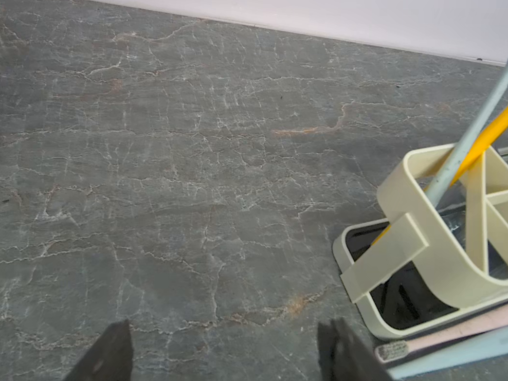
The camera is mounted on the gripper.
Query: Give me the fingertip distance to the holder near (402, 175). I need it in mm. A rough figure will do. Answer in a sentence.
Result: The separation between the fingertips and the holder near (402, 175) measures 152 millimetres.
